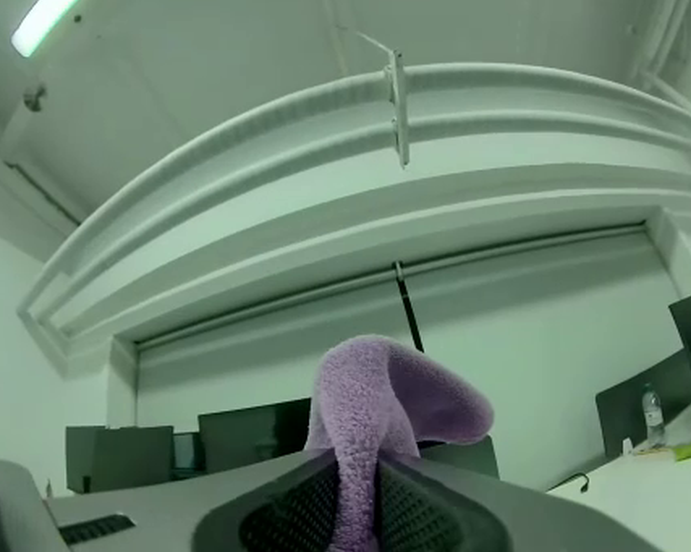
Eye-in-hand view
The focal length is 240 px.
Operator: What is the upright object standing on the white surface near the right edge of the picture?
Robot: a clear plastic bottle
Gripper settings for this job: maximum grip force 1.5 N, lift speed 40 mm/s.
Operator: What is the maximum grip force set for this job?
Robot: 1.5 N
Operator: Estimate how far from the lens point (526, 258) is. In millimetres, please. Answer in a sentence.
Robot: It's about 1109 mm away.
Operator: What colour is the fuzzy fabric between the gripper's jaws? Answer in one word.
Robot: purple
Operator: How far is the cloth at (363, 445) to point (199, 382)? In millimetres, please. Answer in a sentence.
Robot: The distance is about 1454 mm.
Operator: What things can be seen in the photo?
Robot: cloth, gripper, monitors, bottle, desk, ceiling light, walls
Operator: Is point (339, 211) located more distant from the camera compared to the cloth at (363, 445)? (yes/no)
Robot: yes
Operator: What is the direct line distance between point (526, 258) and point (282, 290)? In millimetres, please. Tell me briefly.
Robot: Looks like 1279 mm.
